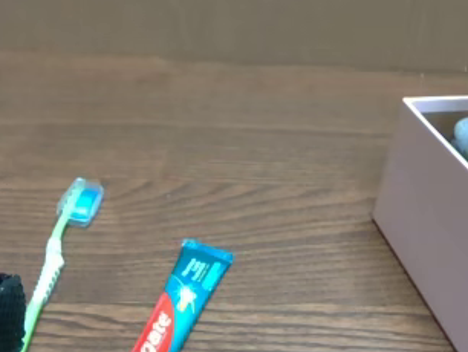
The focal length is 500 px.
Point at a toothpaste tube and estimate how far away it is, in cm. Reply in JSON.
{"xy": [204, 262], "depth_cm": 31.5}
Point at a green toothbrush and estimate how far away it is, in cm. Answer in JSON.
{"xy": [81, 198], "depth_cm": 35.8}
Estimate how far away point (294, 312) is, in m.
0.297
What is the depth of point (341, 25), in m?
0.599
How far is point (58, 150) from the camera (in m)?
0.424
